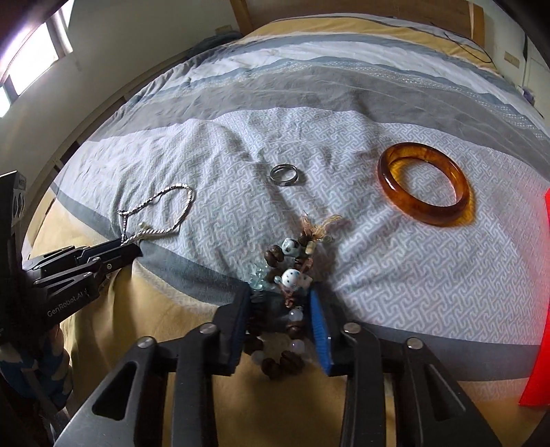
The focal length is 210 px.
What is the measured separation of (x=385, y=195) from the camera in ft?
0.41

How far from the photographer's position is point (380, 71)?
24.1 centimetres

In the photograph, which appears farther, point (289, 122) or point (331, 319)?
point (289, 122)

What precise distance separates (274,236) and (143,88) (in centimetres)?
92.9

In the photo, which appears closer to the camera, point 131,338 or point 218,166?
point 131,338

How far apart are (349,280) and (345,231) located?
0.096 ft

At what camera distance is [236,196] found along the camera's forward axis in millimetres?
145

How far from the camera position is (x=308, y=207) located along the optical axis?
131 millimetres

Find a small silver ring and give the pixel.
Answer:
(283, 174)

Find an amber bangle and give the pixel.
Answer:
(424, 183)

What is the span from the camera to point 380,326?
8.8 cm

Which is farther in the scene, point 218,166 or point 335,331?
point 218,166

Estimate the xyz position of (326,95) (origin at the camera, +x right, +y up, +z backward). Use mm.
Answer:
(53, 159, -201)

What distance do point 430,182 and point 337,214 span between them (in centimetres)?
8.2

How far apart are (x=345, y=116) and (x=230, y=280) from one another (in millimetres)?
175

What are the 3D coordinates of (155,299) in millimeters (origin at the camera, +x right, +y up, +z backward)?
(-81, -42, -117)

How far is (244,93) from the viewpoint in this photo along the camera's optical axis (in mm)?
261

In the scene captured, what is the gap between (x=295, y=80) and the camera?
0.24 meters

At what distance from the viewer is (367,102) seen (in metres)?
0.18
